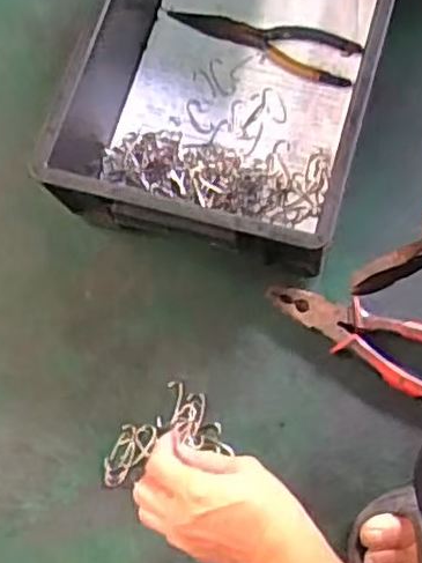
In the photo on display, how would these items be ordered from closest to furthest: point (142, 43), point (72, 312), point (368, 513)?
point (368, 513), point (72, 312), point (142, 43)

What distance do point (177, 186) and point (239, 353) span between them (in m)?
0.161

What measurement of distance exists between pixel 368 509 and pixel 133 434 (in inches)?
8.21

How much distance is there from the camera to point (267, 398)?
67.4cm

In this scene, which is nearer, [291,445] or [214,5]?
[291,445]

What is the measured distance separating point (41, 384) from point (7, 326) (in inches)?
2.43

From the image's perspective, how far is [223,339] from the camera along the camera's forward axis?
2.258ft

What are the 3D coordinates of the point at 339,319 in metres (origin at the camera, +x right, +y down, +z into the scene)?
(0.114, 0.033, 0.671)

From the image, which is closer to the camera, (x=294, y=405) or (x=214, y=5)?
(x=294, y=405)

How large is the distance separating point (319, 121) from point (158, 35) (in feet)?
0.609

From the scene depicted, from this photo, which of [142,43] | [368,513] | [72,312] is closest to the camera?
[368,513]

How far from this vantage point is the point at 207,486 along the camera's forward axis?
51.1 centimetres

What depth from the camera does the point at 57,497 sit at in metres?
0.669

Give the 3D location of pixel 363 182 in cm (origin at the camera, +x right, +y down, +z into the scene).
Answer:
(14.5, -9.4, 71.3)

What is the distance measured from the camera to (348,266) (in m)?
0.690

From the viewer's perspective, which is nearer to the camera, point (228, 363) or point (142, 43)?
point (228, 363)

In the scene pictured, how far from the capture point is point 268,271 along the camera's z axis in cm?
69.7

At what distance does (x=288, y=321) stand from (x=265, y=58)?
0.861 feet

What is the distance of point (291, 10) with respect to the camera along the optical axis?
75.1 cm

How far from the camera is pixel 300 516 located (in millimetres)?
487

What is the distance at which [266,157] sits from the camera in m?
0.723

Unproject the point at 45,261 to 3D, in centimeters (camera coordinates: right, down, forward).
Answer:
(-14.8, -1.9, 71.7)

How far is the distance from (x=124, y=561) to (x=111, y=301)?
218 mm
